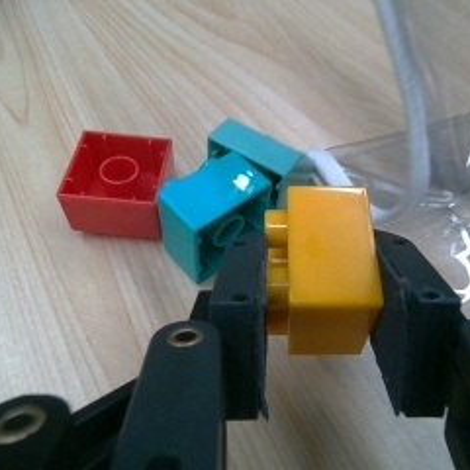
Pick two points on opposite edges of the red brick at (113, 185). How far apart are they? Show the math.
Actual size ≈ 3.7 cm
Edges: (108, 236), (119, 135)
Apparent size = √((119 − 108)² + (236 − 135)²) = 102 px
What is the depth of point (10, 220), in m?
0.153
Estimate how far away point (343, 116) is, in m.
0.213
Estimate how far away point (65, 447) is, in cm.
5.4
